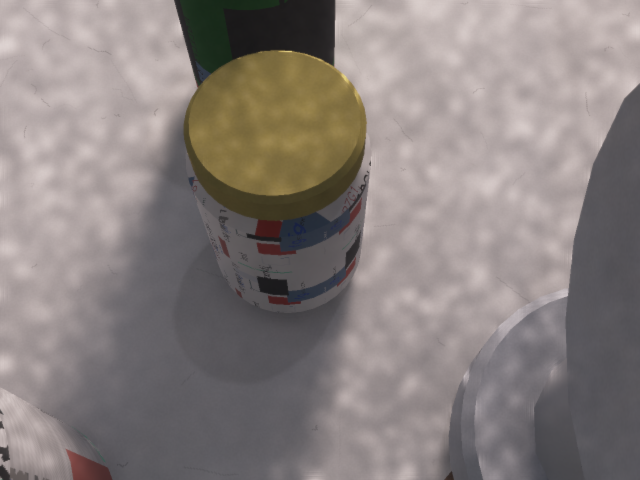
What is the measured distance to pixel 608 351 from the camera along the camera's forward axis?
0.478 feet

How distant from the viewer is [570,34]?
36.6 cm

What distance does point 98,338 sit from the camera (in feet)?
0.983

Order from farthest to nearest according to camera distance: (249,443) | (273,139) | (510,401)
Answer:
1. (249,443)
2. (510,401)
3. (273,139)

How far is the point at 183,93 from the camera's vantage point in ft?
1.156

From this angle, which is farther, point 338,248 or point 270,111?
point 338,248

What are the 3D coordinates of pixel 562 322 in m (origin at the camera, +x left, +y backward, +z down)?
(-0.091, -0.265, 0.031)

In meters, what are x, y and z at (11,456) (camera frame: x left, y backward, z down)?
(0.078, -0.180, 0.055)

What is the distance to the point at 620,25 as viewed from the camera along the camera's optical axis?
368 mm

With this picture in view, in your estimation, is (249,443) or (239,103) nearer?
(239,103)

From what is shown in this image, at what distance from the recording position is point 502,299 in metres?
0.306

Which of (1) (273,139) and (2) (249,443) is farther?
(2) (249,443)

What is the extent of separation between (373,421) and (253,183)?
0.399 feet

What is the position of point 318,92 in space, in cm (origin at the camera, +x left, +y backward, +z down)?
(0.0, -22.8, -4.8)

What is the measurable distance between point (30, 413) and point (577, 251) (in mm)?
164

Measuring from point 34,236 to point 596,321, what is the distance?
252mm

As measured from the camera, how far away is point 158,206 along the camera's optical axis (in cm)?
32.6

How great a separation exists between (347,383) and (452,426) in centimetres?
4.6

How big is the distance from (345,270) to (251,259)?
4.9 centimetres

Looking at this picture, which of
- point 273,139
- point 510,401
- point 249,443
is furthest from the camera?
point 249,443

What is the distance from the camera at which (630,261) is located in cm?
13.9

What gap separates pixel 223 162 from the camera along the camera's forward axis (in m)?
0.218
